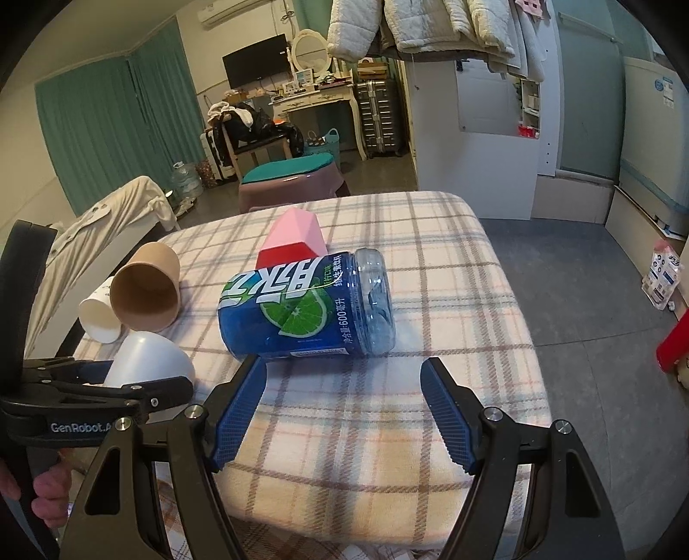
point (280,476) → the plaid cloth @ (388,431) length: 7.2 cm.
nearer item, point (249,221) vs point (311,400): Point (311,400).
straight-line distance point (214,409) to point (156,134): 410.1 cm.
